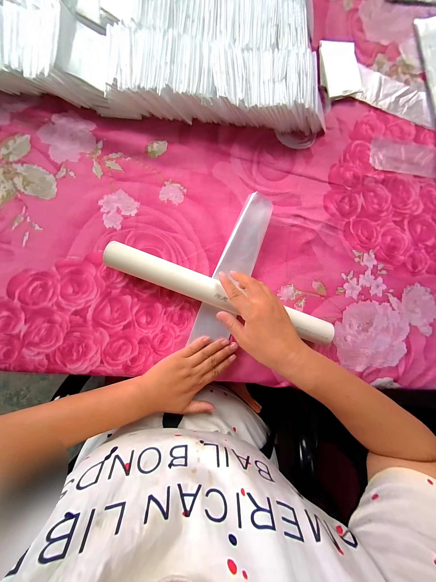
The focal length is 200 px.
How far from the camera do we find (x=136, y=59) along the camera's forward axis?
275 mm

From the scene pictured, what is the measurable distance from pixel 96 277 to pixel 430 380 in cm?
60.9

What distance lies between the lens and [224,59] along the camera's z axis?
0.288 meters

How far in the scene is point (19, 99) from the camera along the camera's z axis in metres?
0.298

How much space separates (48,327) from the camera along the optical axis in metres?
0.298

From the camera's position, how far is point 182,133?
0.327 metres

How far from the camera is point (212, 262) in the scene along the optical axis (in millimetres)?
327

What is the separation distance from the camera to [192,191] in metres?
0.326

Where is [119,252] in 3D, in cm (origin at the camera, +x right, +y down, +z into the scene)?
(-14.1, -5.6, 28.1)

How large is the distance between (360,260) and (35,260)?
0.533m

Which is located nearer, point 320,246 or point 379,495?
point 379,495

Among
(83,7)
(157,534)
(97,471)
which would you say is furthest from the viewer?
(83,7)

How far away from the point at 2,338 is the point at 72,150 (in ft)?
1.007

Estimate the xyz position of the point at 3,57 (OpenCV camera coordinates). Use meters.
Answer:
(-0.290, -0.315, 0.264)

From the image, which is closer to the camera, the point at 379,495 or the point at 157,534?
the point at 157,534

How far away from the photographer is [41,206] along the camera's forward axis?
11.81 inches

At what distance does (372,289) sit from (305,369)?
0.765ft

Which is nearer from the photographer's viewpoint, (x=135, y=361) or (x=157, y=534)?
(x=157, y=534)

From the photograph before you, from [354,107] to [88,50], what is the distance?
0.438 meters

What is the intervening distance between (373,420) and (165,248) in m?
0.360

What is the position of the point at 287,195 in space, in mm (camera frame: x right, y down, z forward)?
(121, -167, 341)

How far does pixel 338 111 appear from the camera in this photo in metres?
0.351

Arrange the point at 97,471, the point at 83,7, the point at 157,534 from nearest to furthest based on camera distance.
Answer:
the point at 157,534 < the point at 97,471 < the point at 83,7
